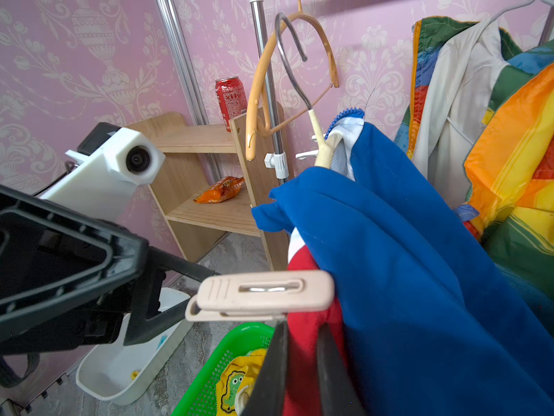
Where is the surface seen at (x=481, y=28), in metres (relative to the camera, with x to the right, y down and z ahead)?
(0.244, -0.199, 0.251)

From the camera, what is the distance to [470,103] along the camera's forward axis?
27.7cm

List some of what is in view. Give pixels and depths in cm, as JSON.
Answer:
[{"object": "pale pink-beige clothespin", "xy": [264, 294], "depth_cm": 9.3}]

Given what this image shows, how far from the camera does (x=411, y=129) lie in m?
0.411

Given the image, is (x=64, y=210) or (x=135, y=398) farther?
(x=135, y=398)

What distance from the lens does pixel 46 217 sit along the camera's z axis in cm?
11.8

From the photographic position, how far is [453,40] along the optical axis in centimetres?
28.9

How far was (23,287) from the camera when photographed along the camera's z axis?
0.125m

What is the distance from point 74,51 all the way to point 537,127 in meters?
0.855

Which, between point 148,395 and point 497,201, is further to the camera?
point 148,395

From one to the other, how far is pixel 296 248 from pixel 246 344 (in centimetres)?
52.2

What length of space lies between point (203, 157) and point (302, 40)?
532 millimetres

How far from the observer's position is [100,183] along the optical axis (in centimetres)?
18.2

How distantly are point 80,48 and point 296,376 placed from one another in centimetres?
81.0

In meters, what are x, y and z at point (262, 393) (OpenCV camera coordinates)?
(-0.003, 0.045, 0.062)

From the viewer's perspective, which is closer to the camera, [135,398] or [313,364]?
[313,364]

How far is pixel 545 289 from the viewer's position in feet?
0.612

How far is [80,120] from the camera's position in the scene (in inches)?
24.58
